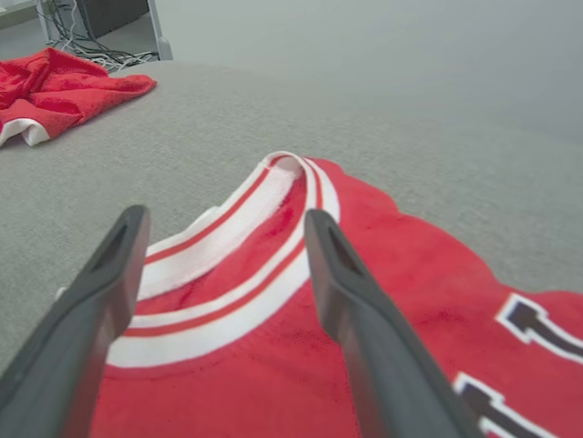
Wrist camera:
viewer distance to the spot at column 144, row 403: 14 cm.
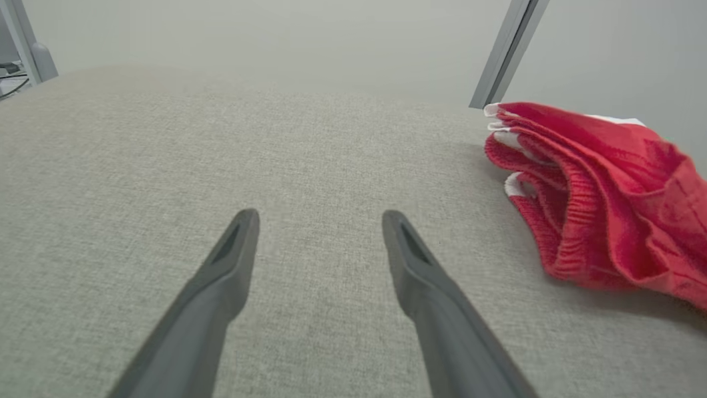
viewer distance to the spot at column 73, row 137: 24 cm.
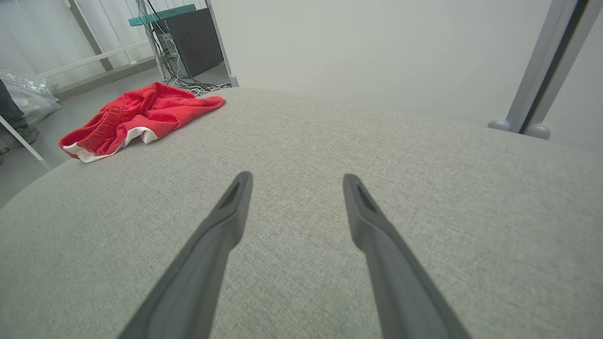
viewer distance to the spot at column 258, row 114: 38 cm.
